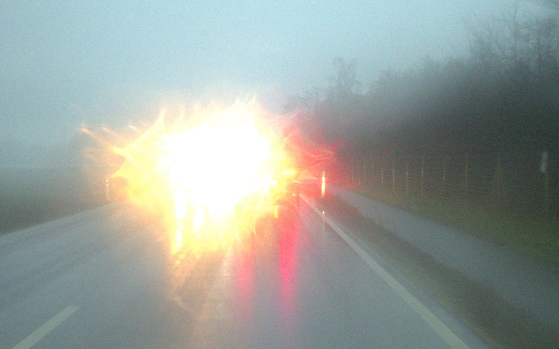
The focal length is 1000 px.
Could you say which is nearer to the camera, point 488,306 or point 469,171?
point 488,306

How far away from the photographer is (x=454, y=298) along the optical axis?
11384mm

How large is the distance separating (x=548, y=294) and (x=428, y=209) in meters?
19.6

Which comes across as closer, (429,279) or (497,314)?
(497,314)

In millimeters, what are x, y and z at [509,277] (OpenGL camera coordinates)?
(3302, -1504, -14202)

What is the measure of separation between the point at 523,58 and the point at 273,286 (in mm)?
16441

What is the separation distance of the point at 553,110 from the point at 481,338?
16.6m

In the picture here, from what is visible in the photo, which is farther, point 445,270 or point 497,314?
point 445,270

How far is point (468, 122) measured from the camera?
1563 inches

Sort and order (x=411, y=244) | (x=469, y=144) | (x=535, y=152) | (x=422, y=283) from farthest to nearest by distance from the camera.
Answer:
(x=469, y=144), (x=535, y=152), (x=411, y=244), (x=422, y=283)

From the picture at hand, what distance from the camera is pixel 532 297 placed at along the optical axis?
12201 mm

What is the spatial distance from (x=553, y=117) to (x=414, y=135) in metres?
23.4

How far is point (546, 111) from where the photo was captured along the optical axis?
24546 mm

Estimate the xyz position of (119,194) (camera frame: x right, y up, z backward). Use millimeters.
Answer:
(-6354, -941, -40130)

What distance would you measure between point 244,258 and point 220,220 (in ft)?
3.75

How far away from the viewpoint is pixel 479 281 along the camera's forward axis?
484 inches

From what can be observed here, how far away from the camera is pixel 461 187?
4041 cm

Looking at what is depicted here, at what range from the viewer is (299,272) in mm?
25291

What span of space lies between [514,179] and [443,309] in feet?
61.8

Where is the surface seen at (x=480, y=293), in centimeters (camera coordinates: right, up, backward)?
(234, -140, -1151)

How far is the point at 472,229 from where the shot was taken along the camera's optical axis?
24194 millimetres

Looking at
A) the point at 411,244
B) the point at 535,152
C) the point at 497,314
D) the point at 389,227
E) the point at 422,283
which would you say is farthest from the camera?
the point at 535,152

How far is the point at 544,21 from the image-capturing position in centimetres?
3512
